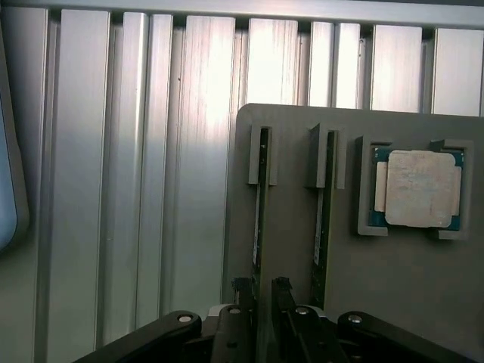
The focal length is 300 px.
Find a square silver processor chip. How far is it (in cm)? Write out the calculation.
Position in the image: (420, 181)
Edges: (418, 227), (422, 151)
Size in the image = √((422 - 418)² + (227 - 151)²) = 76 px
Physical size ≈ 4.3 cm
Distance = focal length · physical size / size in the image = 300 · 4.3 / 76 = 17.0 cm
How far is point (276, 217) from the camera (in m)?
0.182
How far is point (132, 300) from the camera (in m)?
0.188
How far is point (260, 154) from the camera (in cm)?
16.7
